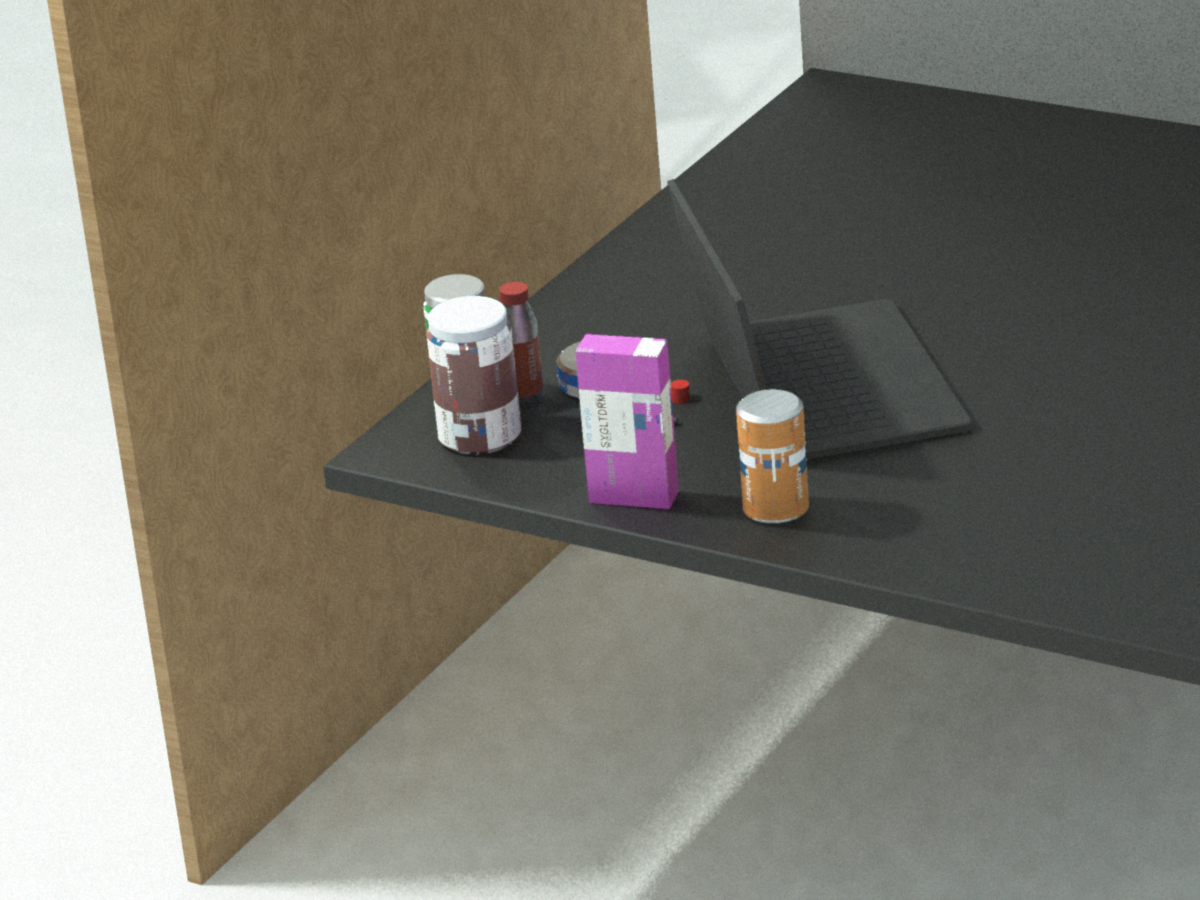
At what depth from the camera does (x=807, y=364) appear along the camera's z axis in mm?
3981

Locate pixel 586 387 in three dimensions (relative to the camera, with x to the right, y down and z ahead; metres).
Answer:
(-0.013, -0.062, 3.713)

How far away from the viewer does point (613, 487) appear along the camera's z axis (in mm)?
3762

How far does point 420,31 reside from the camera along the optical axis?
4364 millimetres

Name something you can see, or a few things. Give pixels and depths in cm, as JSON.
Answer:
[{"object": "cap", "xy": [680, 391], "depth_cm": 394.5}, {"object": "laptop", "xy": [826, 360], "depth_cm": 398.5}]

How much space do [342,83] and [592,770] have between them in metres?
0.87

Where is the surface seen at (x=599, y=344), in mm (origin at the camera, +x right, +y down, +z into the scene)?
(-1, -105, 3704)

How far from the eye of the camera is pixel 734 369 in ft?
12.91

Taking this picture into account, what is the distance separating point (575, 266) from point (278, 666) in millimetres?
585

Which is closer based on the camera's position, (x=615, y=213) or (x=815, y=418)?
(x=815, y=418)

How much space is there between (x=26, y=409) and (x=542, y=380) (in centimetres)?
159.7

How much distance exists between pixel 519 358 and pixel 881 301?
1.417 feet

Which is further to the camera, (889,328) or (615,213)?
(615,213)

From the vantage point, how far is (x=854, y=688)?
455.1cm

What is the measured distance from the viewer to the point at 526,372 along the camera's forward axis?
394.8 centimetres

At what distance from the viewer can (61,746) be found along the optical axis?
4.58 metres

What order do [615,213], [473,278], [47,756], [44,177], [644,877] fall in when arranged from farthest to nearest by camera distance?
[44,177] > [615,213] > [47,756] > [644,877] > [473,278]

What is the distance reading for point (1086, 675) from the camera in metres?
4.54
